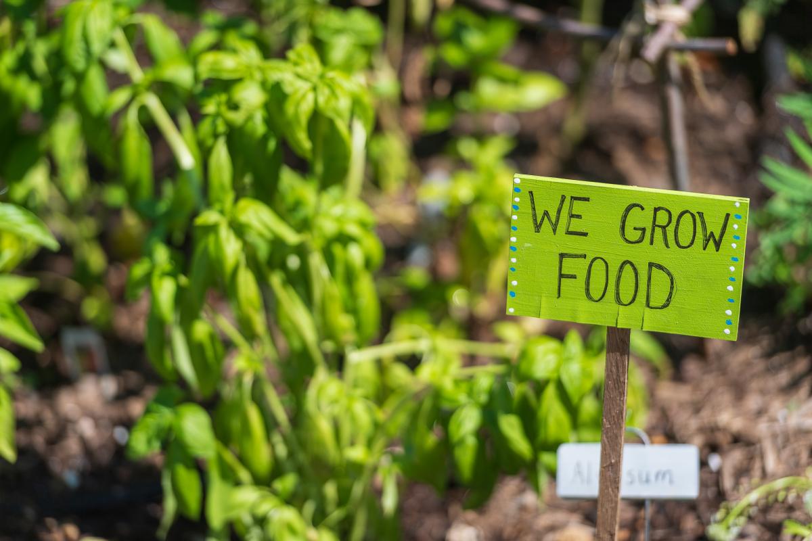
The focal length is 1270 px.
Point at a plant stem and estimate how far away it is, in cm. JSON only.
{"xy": [427, 345], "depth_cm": 91.9}
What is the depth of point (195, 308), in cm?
80.3
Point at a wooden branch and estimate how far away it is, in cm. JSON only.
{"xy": [673, 122], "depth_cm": 99.7}
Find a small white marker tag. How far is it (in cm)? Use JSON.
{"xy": [637, 471], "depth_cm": 79.9}
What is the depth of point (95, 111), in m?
0.84
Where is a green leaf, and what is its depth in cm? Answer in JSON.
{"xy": [135, 157], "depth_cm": 83.7}
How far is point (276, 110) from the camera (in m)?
0.77
